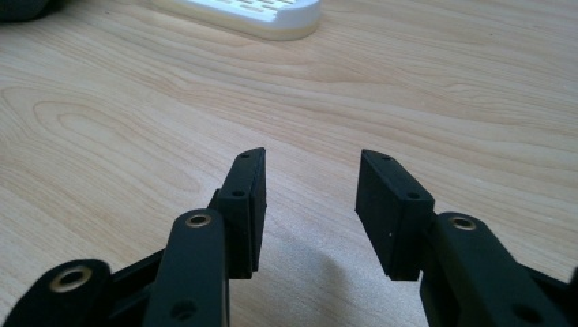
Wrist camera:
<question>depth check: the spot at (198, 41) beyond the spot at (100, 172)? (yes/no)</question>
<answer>Yes</answer>
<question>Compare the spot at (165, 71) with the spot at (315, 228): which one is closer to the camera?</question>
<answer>The spot at (315, 228)</answer>
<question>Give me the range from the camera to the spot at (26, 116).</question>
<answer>170 millimetres</answer>
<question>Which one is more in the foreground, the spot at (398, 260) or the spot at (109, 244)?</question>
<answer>The spot at (398, 260)</answer>
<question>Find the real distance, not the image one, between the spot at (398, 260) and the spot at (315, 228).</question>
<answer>58 millimetres</answer>
